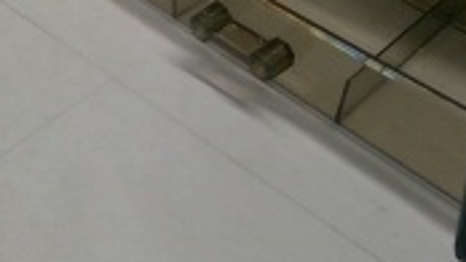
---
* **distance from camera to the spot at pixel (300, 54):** 17.7 cm
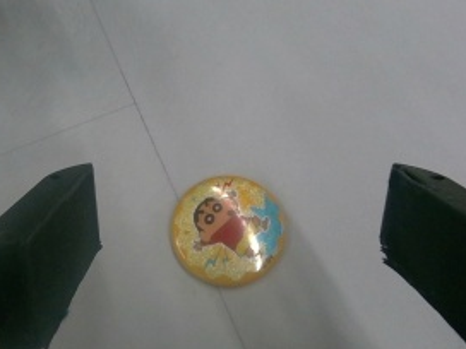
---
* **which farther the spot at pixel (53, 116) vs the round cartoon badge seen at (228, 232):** The spot at pixel (53, 116)
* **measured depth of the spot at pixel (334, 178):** 15.8 cm
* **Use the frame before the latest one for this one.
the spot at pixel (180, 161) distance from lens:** 17.3 cm
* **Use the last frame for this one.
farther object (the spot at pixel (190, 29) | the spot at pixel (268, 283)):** The spot at pixel (190, 29)
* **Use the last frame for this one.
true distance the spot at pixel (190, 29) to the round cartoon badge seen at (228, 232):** 11.8 cm
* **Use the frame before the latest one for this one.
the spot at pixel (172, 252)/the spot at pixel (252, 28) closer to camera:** The spot at pixel (172, 252)
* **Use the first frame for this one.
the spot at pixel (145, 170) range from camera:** 16.9 cm
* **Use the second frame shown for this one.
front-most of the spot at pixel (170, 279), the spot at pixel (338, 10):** The spot at pixel (170, 279)
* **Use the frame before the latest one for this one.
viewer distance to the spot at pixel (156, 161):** 17.2 cm
